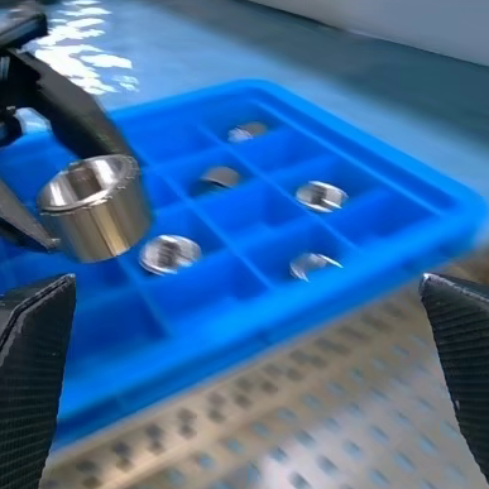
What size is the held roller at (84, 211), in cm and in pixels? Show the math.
Actual span: about 3.2 cm
Edges: (46, 223), (144, 195)
Apparent span = sqrt((144 - 46)^2 + (223 - 195)^2) = 102 px
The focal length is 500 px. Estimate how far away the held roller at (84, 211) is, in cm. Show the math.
Depth = focal length * actual span / apparent span = 500 * 3.2 / 102 = 15.7 cm
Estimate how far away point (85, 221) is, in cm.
15.1
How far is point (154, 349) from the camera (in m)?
0.190
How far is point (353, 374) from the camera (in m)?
0.240
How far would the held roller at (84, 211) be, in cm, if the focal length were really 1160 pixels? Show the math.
Depth = focal length * actual span / apparent span = 1160 * 3.2 / 102 = 36.4 cm
